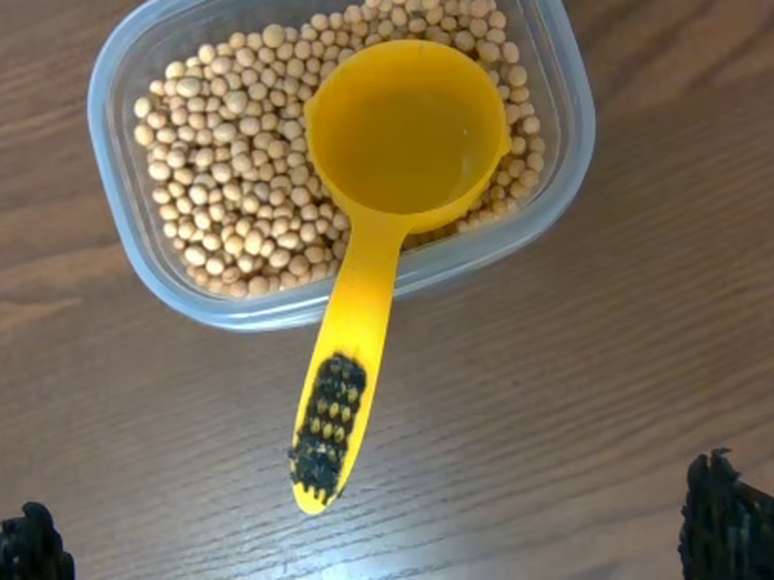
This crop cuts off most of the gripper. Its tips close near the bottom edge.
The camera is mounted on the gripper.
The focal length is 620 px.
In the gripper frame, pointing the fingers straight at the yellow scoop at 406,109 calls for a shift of 1.8 cm to the right and 5.1 cm up.
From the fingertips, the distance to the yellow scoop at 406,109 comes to 16.5 cm.
